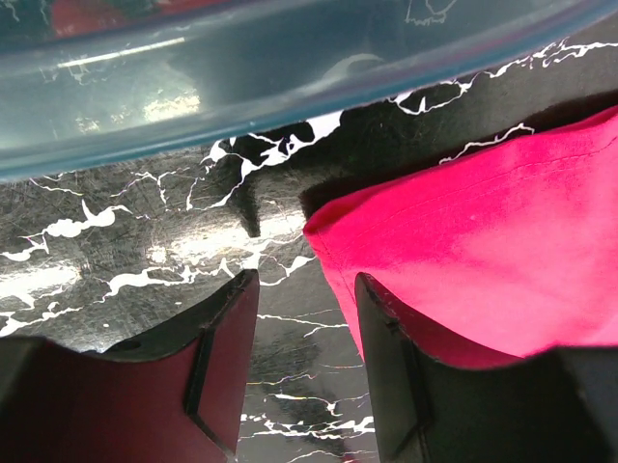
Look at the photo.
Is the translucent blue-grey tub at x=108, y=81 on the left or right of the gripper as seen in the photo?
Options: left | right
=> left
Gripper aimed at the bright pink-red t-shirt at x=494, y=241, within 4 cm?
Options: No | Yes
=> No
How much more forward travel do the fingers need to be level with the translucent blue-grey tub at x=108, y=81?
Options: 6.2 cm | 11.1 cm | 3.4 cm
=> 3.4 cm
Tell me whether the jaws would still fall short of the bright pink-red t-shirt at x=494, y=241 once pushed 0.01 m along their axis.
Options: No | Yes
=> Yes
